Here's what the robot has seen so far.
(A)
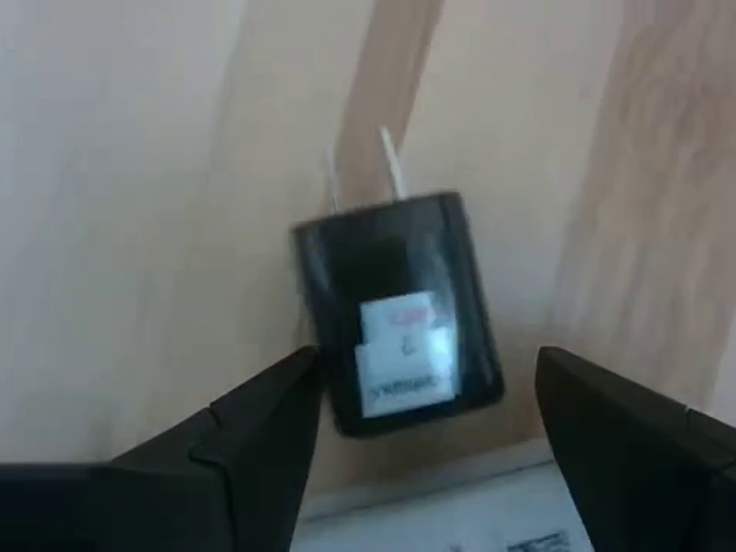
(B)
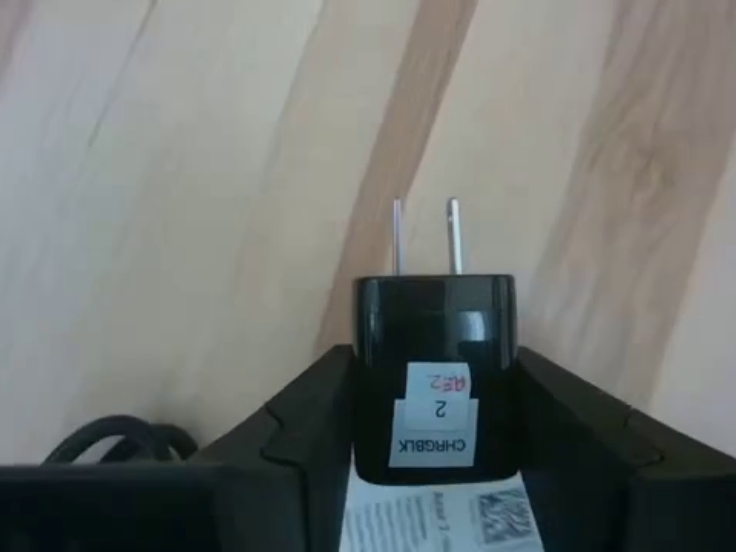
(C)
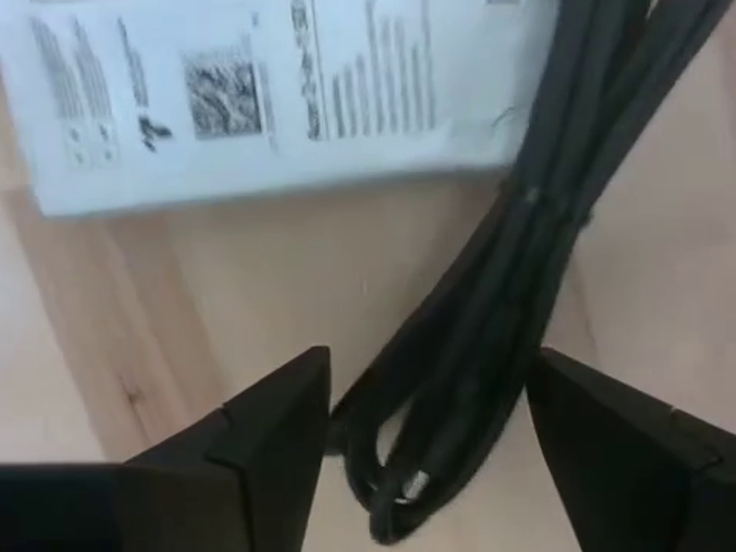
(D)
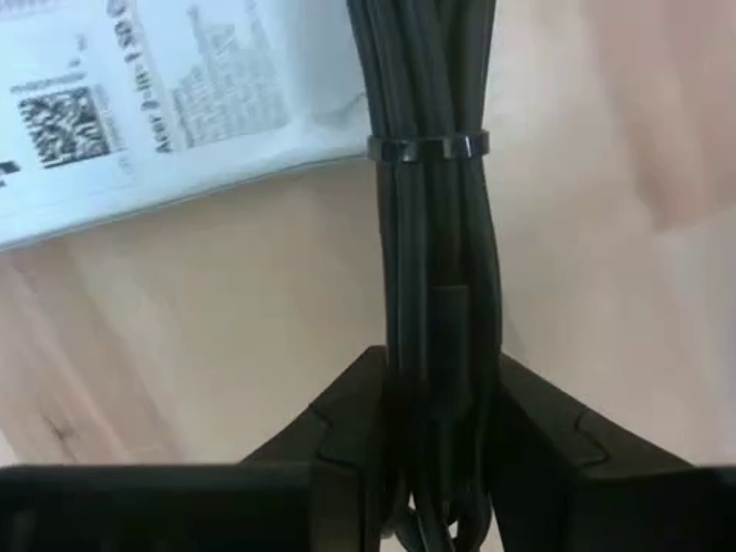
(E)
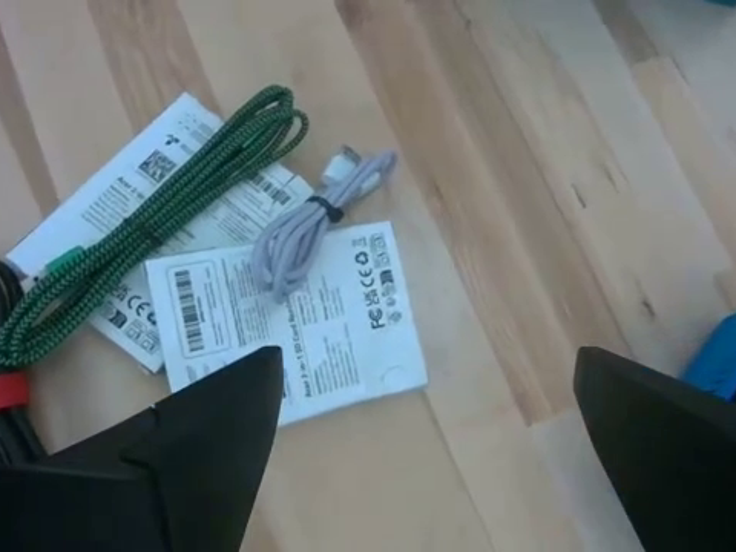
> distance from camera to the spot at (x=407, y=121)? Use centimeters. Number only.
29.1
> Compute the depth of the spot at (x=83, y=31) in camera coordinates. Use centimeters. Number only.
27.2
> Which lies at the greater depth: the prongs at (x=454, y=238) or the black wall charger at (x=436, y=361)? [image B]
prongs
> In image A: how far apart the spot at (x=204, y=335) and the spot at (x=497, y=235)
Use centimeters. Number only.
7.1
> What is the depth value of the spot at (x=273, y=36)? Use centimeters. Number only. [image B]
14.7
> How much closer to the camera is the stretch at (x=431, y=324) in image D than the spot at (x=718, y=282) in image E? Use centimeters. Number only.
22.3
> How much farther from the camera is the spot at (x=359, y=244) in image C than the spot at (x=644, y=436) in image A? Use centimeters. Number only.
5.5
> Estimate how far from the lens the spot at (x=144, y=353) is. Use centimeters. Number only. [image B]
14.1
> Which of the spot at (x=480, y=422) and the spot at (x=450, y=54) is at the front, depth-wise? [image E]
spot at (x=480, y=422)
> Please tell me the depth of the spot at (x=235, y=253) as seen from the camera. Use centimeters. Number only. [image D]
12.3
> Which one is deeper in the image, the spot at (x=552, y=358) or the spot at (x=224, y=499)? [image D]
spot at (x=552, y=358)
